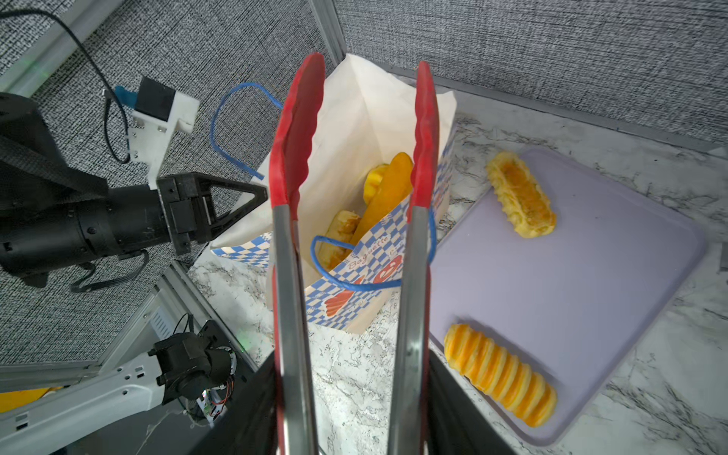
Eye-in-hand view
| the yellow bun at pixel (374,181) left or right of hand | right |
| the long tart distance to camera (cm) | 41.5 |
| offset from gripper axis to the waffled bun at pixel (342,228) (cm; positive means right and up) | [-1.3, -10.8] |
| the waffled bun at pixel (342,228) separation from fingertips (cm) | 31.5 |
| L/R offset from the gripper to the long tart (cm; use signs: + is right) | +27.6 |
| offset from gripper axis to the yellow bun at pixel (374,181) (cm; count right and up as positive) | [+4.0, -5.6] |
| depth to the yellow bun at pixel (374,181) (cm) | 43.9 |
